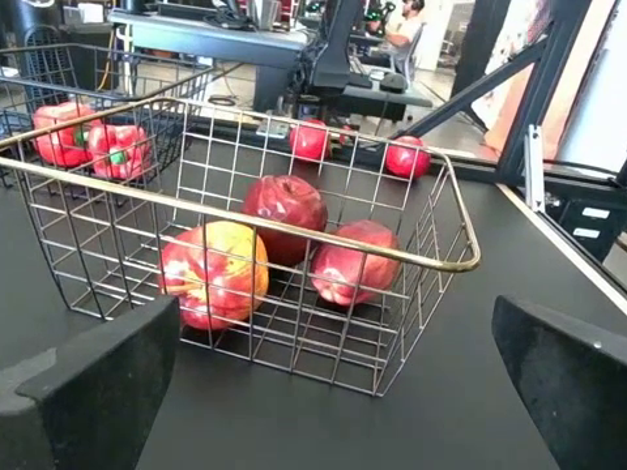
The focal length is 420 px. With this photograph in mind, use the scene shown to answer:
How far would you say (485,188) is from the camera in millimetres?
715

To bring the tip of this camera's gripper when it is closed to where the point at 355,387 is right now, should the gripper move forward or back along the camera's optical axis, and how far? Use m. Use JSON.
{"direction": "forward", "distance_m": 0.182}

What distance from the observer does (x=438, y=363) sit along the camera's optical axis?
12.81 inches

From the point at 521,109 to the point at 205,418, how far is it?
67.7 centimetres

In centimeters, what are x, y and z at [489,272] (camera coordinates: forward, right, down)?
(46.7, 19.2, 4.1)

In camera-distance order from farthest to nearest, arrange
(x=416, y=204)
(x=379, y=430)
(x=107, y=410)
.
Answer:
1. (x=416, y=204)
2. (x=379, y=430)
3. (x=107, y=410)

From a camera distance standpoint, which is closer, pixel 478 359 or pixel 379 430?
pixel 379 430

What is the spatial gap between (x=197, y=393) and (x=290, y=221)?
14.4 cm

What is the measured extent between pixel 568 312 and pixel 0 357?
1.564 ft

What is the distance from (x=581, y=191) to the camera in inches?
28.28

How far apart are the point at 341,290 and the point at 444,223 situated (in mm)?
277

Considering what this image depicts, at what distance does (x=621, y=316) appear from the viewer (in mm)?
421

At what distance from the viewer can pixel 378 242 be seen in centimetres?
34.5

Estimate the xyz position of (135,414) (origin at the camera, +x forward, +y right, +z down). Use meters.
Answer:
(0.081, -0.035, 0.035)

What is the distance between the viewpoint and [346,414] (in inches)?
10.73

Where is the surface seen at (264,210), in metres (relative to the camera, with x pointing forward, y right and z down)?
(0.338, -0.039, -0.019)

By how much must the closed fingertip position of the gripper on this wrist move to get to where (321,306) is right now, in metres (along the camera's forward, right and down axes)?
(0.259, 0.000, 0.042)

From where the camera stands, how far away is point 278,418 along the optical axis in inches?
10.40

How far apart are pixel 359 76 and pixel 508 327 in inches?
41.62

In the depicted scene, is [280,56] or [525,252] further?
[280,56]

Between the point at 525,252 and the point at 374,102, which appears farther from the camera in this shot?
the point at 374,102

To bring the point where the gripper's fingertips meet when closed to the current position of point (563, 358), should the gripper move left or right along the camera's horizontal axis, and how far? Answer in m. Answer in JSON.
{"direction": "right", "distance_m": 0.042}

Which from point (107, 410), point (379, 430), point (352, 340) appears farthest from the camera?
point (352, 340)

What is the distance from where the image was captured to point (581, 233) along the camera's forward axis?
2.468ft

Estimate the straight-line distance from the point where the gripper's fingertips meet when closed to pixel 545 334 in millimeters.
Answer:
46

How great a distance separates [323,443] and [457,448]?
0.084 meters

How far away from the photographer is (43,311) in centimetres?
31.0
